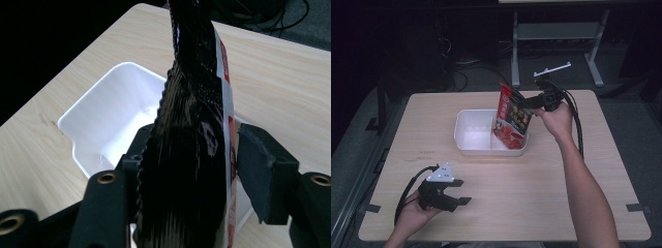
Depth ordering question: the tray located at [109, 103] in front of pixel [307, 129] relative to the camera?
Options: Yes | No
No

Between pixel [25, 148] and the tray located at [109, 103], how far is it?
Options: 0.398m | 0.218m
0.218m

Estimate, in the real 3D scene, the distance from pixel [326, 188] to pixel [64, 177].
Options: 0.053m | 0.363m | 0.191m | 0.101m
0.363m

How far does the camera sit from pixel [326, 188]?
Options: 0.039m | 0.016m | 0.060m | 0.025m
0.060m

Pixel [304, 134] — depth?
Options: 1.464m | 0.461m | 0.259m | 0.822m
0.259m

